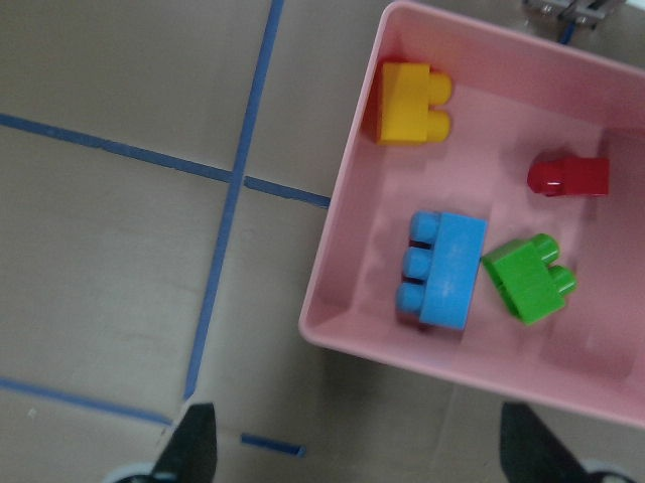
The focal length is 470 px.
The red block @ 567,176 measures 31 millimetres across.
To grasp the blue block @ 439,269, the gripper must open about 61 millimetres.
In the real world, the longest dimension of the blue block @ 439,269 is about 94 millimetres.
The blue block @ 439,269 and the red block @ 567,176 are 129 millimetres apart.
